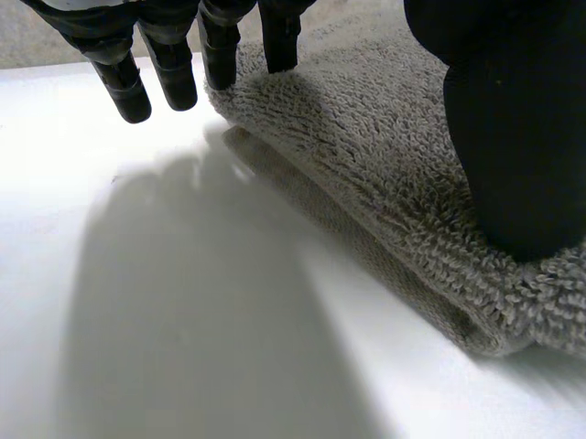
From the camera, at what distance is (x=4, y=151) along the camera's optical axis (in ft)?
1.268

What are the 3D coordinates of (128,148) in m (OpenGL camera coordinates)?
(-0.188, 0.084, -0.406)

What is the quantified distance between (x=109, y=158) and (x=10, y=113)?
0.554 feet

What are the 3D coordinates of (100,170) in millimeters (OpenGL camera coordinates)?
(-203, 55, -375)

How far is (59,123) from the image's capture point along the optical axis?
0.435 m

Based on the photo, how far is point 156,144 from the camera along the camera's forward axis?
415mm

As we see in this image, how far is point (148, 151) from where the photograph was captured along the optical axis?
405mm

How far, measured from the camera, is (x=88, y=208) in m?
0.334

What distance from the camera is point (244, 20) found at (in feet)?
2.023

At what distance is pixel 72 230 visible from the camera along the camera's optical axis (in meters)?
0.313

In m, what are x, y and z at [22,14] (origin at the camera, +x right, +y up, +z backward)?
(-0.398, 0.306, -0.524)

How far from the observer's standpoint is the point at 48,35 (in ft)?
1.786

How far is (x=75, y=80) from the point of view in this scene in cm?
51.6
